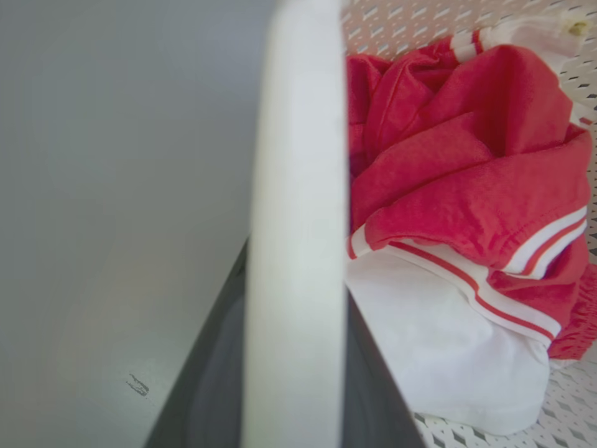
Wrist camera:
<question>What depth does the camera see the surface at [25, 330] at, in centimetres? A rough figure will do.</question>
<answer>About 24 cm.</answer>
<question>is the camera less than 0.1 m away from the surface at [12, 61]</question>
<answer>no</answer>
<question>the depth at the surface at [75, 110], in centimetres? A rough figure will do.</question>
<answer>Looks like 26 cm.</answer>
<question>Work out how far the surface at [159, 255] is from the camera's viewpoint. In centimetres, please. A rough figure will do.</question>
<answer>22 cm, roughly.</answer>
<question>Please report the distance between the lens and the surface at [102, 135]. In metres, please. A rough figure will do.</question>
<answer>It's roughly 0.26 m from the lens.</answer>
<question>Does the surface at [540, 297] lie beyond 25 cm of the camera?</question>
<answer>no</answer>
